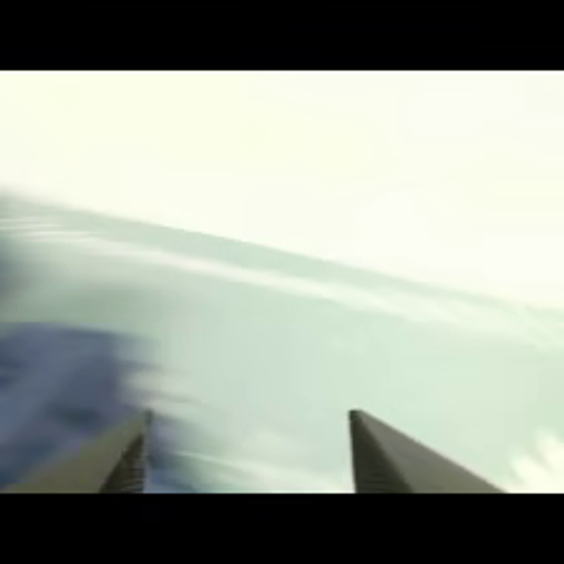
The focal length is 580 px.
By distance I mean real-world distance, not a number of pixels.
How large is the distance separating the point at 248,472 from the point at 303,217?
160 mm

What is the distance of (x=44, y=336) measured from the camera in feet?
1.20

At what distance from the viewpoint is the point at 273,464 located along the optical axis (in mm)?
358

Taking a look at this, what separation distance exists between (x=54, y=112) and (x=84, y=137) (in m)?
0.02

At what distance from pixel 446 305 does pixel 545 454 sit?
0.10 m

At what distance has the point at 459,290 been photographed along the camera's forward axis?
330 millimetres

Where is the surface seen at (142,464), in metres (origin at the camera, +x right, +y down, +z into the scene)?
(-0.033, 0.049, 0.185)

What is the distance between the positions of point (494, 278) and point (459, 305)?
0.02m

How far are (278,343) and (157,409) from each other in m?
0.09

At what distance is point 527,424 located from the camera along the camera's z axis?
337 mm

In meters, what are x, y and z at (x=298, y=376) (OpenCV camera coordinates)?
(0.032, 0.038, 0.350)

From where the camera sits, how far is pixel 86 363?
14.38 inches

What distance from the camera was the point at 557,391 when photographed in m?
0.33

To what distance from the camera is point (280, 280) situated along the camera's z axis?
344 millimetres

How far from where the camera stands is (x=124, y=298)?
358 millimetres

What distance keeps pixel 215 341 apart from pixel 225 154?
11.1 cm

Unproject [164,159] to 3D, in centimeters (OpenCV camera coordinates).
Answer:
(-4.7, -8.9, 33.6)

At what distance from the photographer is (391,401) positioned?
0.34m
